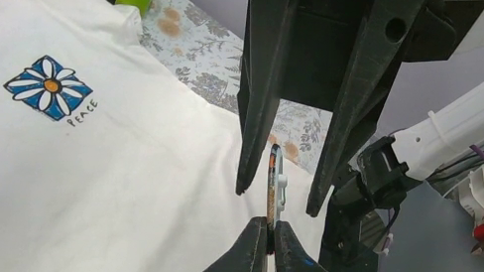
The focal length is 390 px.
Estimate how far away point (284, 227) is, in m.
0.129
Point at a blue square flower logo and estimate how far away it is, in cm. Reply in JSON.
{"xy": [49, 87], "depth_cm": 45.1}
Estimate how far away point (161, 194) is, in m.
0.463
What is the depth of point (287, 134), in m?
0.668
